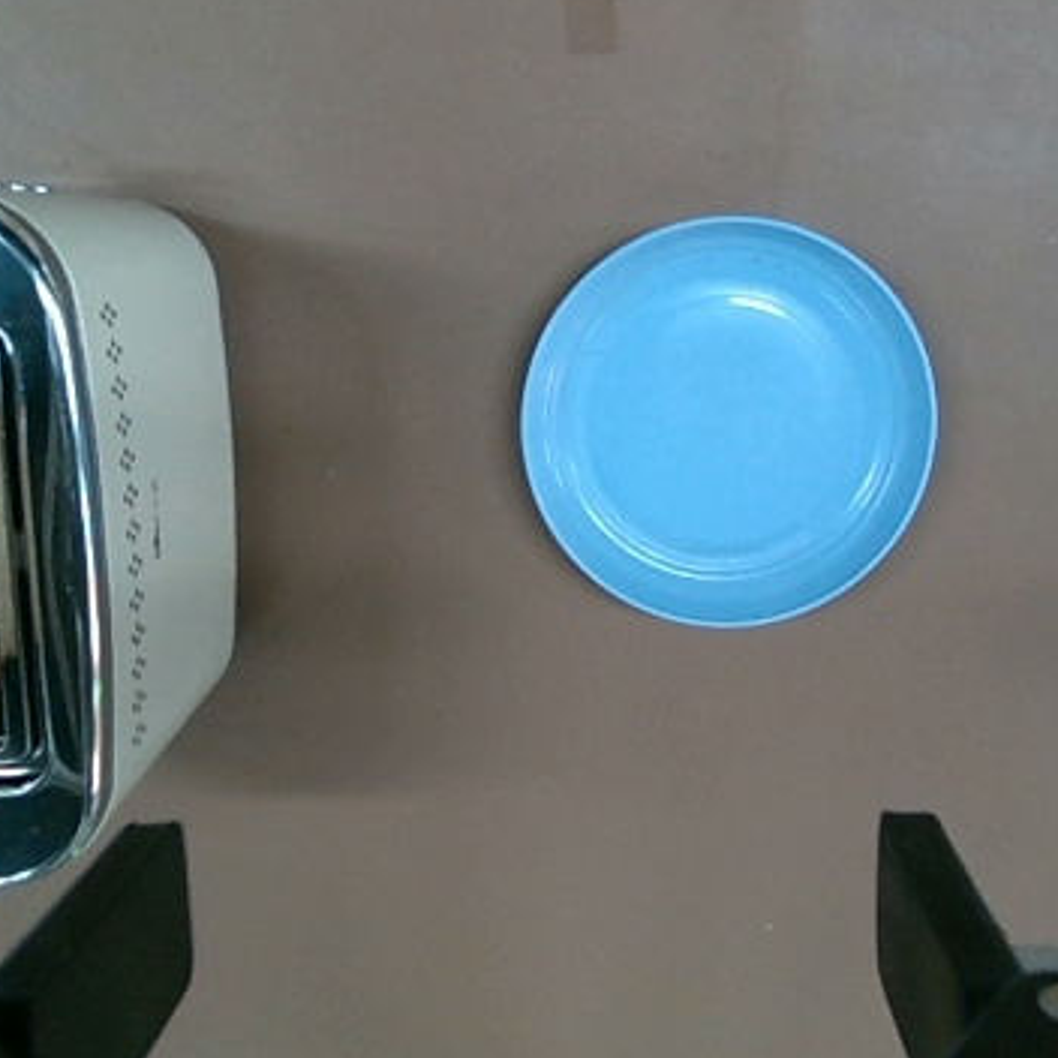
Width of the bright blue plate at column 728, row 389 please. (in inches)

7.7 inches

